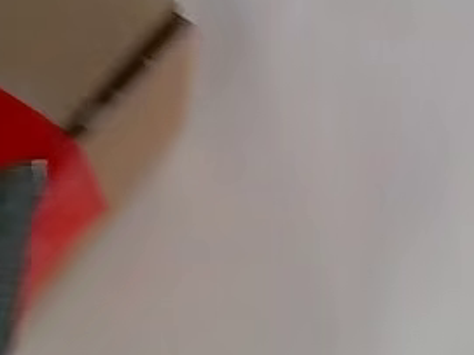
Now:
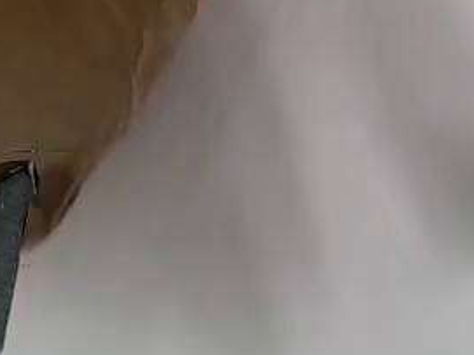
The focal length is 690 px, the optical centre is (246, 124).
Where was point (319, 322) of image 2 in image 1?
out of view
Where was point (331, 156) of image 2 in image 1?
out of view
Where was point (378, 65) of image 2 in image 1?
out of view
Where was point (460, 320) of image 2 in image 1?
out of view
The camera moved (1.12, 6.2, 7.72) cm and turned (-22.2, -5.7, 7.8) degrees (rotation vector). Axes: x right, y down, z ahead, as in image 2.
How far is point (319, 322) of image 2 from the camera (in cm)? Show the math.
Match in image 1: out of view, so can't triangulate
Depth ≈ 11.1 cm
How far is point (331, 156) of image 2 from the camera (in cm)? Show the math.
Match in image 1: out of view, so can't triangulate
Depth ≈ 11.0 cm
